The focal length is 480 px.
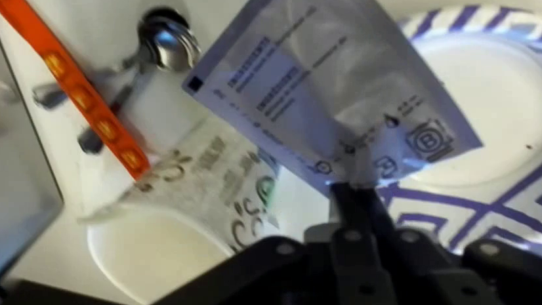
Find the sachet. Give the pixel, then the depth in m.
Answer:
(326,66), 0.144 m

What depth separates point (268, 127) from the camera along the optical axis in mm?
158

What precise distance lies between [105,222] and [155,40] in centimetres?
11.1

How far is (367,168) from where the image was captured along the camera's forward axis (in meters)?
0.158

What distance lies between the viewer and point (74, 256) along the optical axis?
0.478m

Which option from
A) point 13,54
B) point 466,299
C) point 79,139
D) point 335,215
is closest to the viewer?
point 466,299

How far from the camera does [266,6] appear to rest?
138mm

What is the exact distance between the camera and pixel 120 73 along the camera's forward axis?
314mm

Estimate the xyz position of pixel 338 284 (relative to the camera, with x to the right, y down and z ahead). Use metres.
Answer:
(0.014, 0.027, 0.099)

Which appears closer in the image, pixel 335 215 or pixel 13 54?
pixel 335 215

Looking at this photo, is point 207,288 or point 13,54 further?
point 13,54

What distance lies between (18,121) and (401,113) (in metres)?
0.314

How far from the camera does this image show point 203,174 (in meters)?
0.238

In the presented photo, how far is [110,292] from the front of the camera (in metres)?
0.501

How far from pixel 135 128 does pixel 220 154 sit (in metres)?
0.111

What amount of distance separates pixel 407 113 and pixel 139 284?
185 mm

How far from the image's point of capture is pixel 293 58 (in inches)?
5.67

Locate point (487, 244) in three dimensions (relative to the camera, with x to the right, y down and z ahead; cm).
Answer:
(5.5, 2.3, 12.2)
